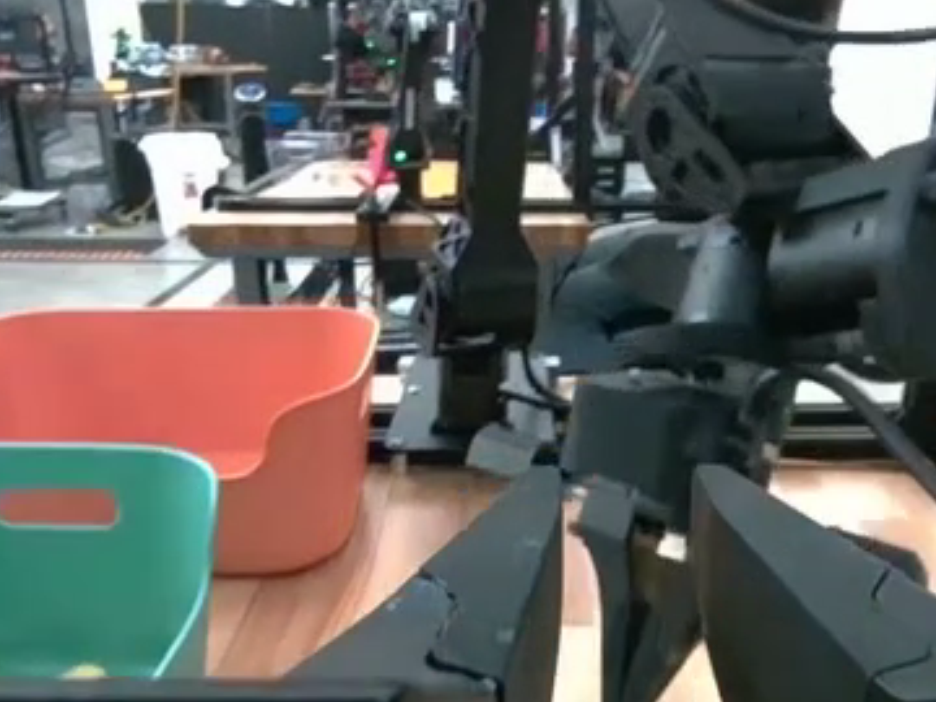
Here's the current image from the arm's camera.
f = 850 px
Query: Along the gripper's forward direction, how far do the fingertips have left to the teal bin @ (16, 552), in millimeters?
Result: ~254 mm.
